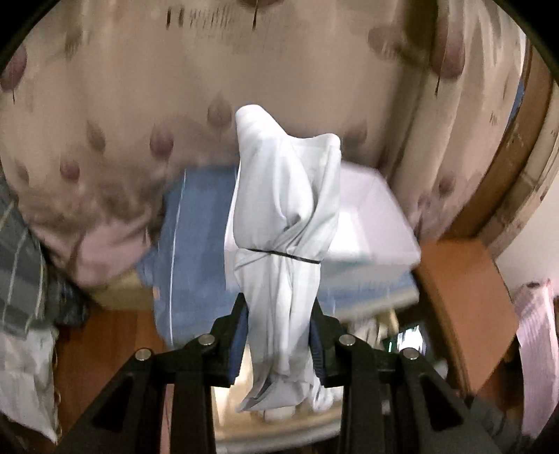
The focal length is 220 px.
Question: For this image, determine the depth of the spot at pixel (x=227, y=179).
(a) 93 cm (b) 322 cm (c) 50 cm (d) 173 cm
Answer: (c) 50 cm

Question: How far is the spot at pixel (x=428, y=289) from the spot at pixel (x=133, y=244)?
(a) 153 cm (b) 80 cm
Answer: (b) 80 cm

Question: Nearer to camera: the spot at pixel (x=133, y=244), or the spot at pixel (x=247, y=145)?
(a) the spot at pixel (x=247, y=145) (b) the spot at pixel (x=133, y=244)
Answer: (a) the spot at pixel (x=247, y=145)

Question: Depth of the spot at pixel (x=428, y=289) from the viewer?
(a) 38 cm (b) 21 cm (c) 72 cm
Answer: (a) 38 cm

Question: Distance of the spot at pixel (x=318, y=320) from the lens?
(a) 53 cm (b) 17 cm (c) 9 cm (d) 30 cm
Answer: (c) 9 cm

